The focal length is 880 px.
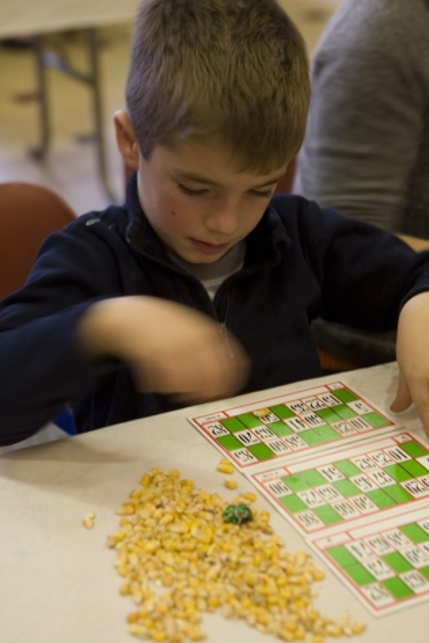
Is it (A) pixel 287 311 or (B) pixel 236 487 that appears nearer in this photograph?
(B) pixel 236 487

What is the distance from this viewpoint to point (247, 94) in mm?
985

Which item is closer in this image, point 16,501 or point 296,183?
point 16,501

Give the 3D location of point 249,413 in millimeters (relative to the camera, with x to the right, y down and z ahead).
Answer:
(39, 102, 976)

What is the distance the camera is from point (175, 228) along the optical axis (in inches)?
42.0

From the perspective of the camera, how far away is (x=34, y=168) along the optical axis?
364 centimetres

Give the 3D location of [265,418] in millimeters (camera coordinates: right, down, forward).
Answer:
(56, 107, 966)

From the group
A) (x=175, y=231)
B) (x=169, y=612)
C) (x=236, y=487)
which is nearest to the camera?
(x=169, y=612)

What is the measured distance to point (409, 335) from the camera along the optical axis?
106 centimetres

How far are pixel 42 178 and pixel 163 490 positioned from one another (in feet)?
9.45

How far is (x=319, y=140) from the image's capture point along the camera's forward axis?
147 cm

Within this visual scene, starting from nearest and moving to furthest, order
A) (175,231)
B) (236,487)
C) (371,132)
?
(236,487) → (175,231) → (371,132)

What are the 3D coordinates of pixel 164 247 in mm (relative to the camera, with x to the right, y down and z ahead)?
(-65, -98, 1161)

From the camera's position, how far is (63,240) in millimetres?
1113

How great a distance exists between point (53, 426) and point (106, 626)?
1.82ft

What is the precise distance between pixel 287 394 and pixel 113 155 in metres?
2.90

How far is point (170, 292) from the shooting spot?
1.14m

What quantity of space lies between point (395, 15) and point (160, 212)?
0.59m

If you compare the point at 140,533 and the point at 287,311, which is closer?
the point at 140,533

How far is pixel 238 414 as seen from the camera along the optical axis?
0.97 m

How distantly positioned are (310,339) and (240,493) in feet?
1.41

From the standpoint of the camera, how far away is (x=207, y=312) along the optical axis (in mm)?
1155

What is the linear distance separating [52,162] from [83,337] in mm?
2962
